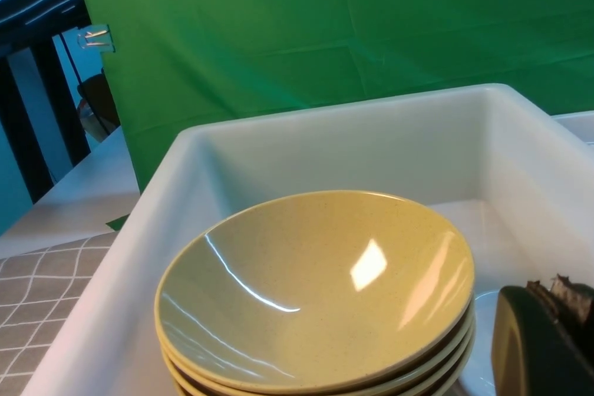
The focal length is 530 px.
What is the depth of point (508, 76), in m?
0.674
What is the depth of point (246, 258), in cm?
41.4
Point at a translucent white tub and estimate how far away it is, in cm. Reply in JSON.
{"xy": [339, 111], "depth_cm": 63.8}
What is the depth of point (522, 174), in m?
0.562
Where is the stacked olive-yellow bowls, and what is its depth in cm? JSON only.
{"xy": [314, 284], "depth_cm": 42.2}
